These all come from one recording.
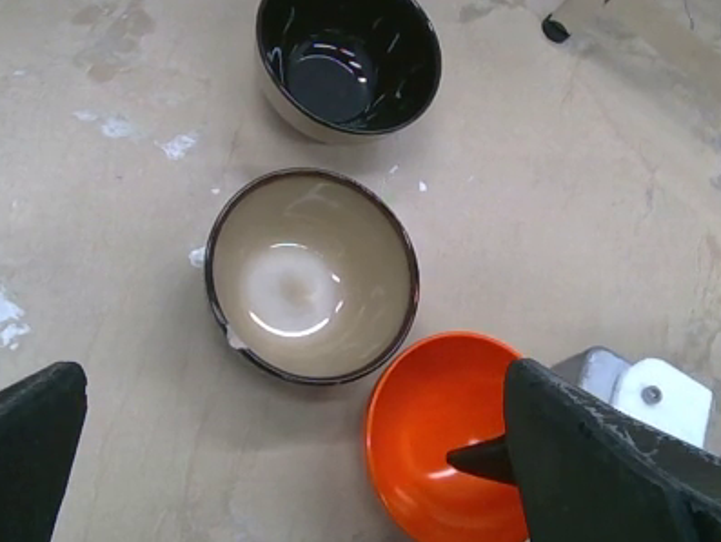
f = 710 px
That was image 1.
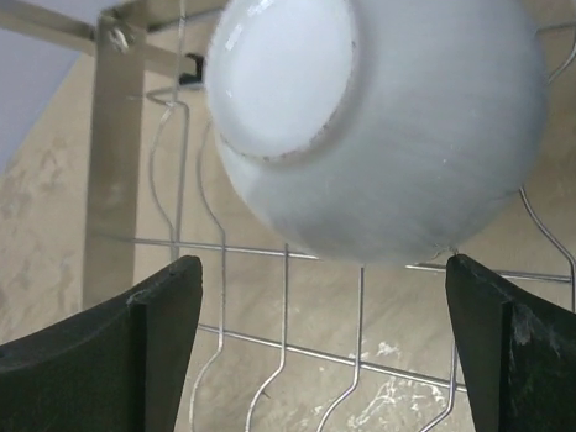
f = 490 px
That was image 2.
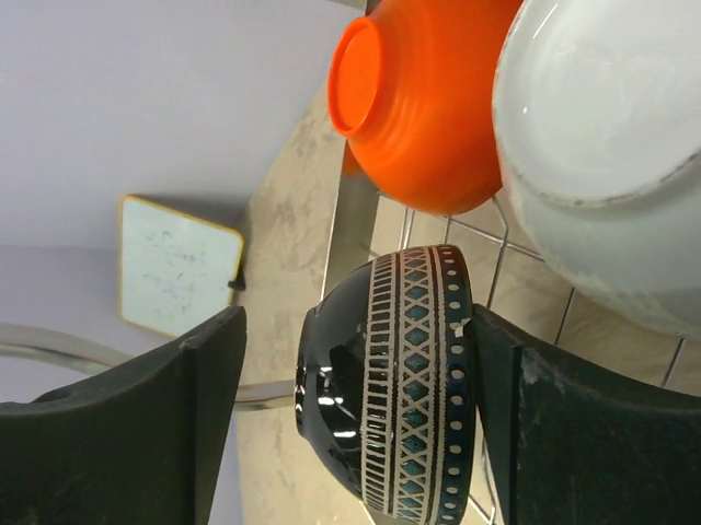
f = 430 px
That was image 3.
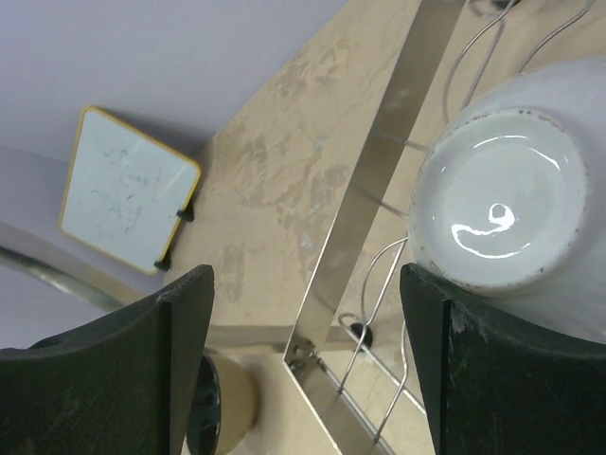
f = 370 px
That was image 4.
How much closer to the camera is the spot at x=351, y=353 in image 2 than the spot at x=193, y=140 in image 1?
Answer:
6.7 in
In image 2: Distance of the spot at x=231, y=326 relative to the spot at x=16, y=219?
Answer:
11.5 in
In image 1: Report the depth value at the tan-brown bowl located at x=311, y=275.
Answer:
15.9 in
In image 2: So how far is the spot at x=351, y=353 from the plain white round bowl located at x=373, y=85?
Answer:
6.5 in
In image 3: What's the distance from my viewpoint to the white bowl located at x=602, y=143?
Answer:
3.1 in
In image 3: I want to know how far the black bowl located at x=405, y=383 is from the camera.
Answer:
4.6 in
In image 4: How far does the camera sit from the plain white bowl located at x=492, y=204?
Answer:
3.9 in
